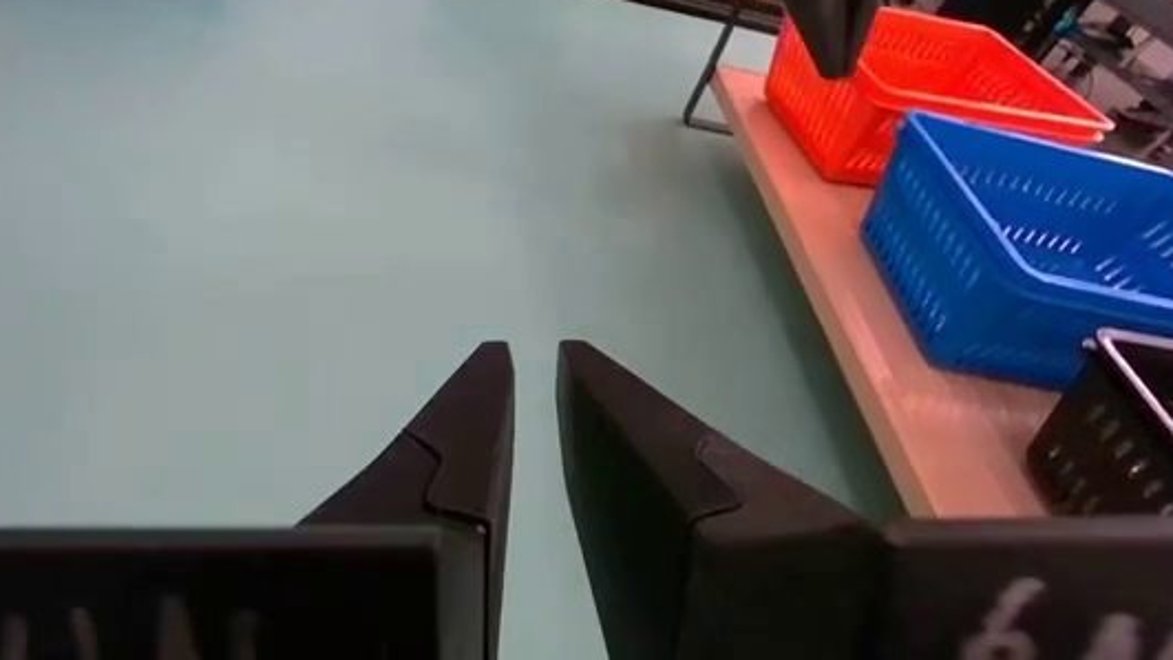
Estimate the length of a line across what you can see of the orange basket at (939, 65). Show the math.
True size ~ 15.5 cm
Edges: (772, 107), (1056, 80)
Size in pixels = sqrt((1056 - 772)**2 + (107 - 80)**2) = 285 px
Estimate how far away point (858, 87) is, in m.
0.353
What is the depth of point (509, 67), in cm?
48.0
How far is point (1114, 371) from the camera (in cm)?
22.9
